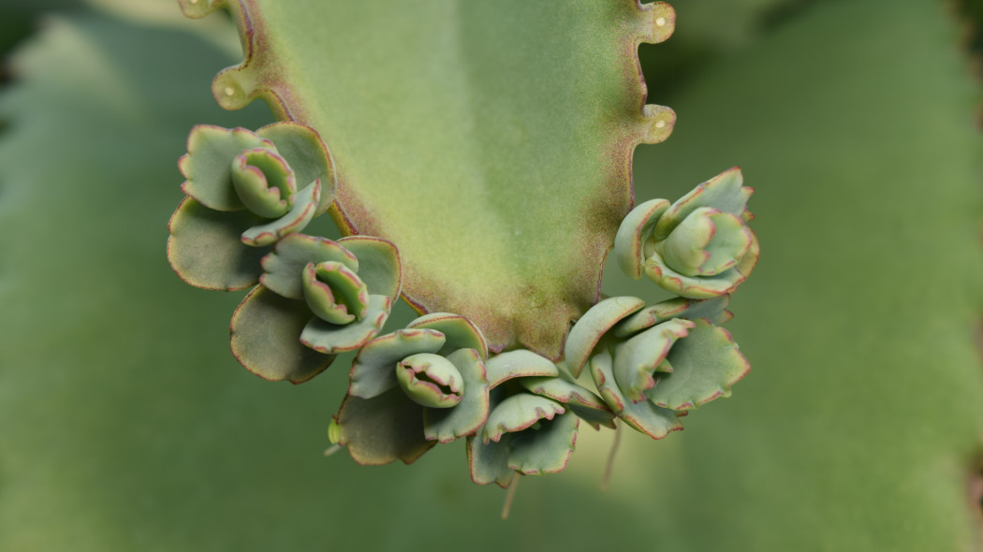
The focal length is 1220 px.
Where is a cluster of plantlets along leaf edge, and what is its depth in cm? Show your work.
Position in the image: (452, 348)
Edges: (172, 259), (747, 368)
Size in pixels = √((747 - 172)² + (368 - 259)²) = 585 px
Actual size ≈ 4.0 cm
Depth = focal length × actual size / size in pixels = 1220 × 4.0 / 585 = 8.3 cm
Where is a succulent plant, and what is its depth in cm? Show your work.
Position in the image: (655, 356)
Edges: (567, 353), (746, 362)
Size in pixels = √((746 - 567)² + (362 - 353)²) = 179 px
Actual size ≈ 1.2 cm
Depth = focal length × actual size / size in pixels = 1220 × 1.2 / 179 = 8.2 cm
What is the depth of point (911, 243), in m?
0.12
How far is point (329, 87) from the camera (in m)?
0.09
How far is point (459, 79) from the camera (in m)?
0.09
